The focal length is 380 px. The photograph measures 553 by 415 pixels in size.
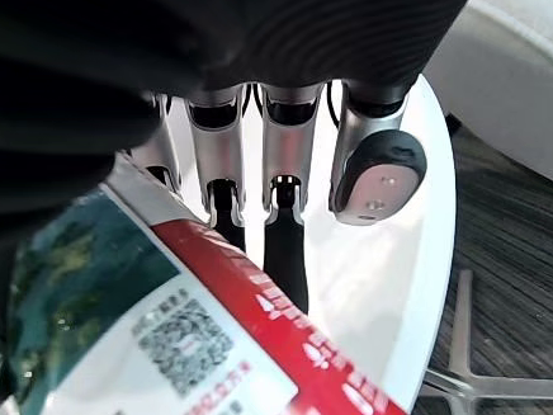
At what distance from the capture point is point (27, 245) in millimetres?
72

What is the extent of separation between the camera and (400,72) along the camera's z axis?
0.260ft

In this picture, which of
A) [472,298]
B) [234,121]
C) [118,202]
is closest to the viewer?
[118,202]

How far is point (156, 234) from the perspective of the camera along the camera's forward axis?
7.6 cm

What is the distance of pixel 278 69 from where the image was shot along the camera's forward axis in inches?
2.91

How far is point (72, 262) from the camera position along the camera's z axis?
0.072m

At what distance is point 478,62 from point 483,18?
0.035 meters

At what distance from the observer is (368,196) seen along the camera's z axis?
0.112m

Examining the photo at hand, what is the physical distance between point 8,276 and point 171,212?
0.032 m

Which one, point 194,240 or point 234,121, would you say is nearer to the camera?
point 194,240

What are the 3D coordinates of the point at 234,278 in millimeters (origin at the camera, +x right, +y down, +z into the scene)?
(-8, 14, 73)

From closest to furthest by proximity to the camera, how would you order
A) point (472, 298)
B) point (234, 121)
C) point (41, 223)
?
point (41, 223)
point (234, 121)
point (472, 298)

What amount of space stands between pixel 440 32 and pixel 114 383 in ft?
0.272

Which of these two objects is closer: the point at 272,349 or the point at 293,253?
the point at 272,349

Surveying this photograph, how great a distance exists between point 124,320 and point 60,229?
2.5 centimetres

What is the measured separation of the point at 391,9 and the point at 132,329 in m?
0.068

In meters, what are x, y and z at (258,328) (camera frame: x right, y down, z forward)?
(-0.003, 0.021, 0.065)

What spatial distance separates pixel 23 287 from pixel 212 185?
2.99 inches

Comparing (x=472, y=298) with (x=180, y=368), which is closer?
(x=180, y=368)

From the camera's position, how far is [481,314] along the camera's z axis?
0.692m

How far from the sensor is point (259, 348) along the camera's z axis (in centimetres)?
6.3

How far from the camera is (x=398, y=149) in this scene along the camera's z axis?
0.325 ft

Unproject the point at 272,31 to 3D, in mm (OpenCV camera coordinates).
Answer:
(-1, -29, 63)
